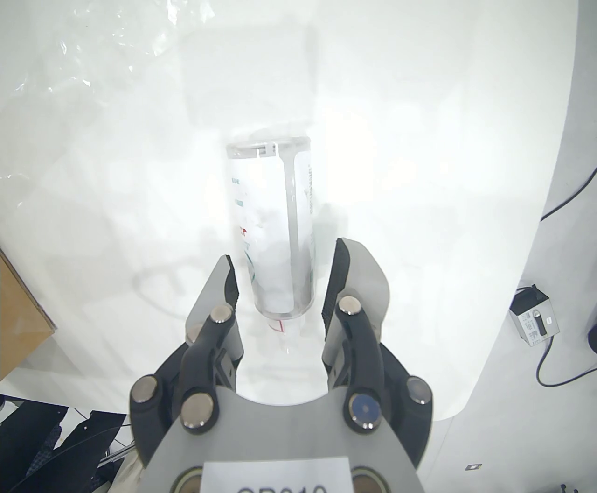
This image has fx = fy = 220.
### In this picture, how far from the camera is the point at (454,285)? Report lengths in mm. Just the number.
151

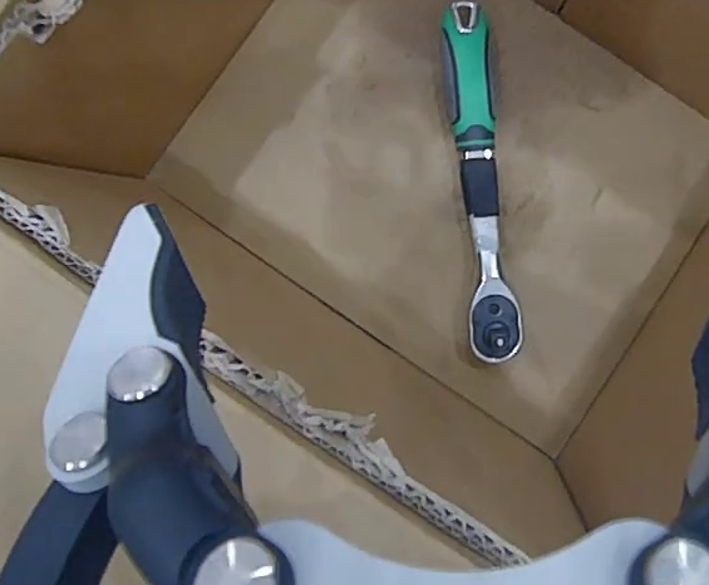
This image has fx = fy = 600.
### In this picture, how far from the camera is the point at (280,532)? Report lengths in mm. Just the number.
70

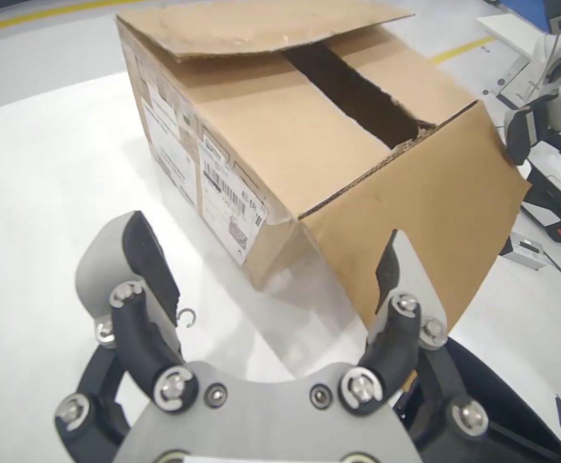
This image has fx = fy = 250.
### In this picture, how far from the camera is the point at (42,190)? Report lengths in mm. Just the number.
266

